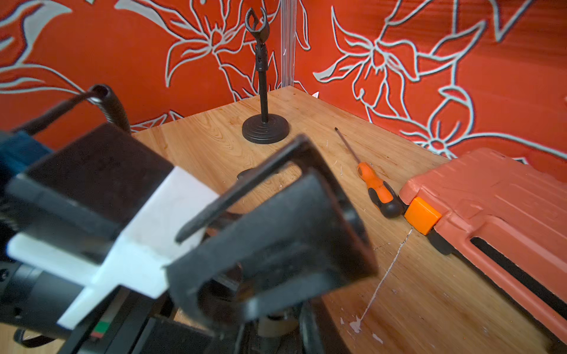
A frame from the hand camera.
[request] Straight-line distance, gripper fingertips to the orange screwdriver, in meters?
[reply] 0.249
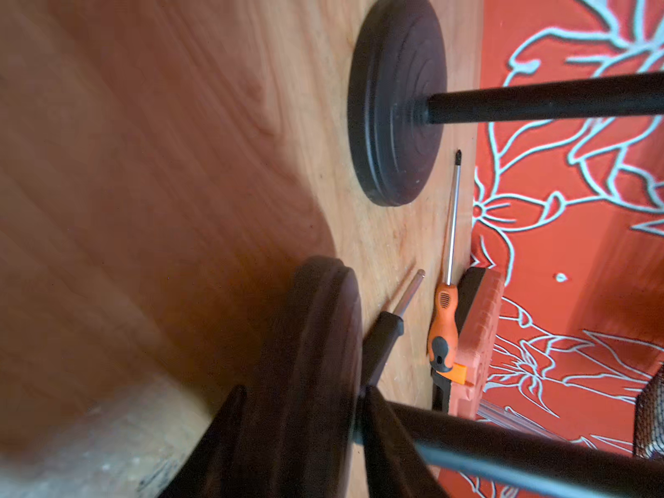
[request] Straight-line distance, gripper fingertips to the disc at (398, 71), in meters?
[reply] 0.148
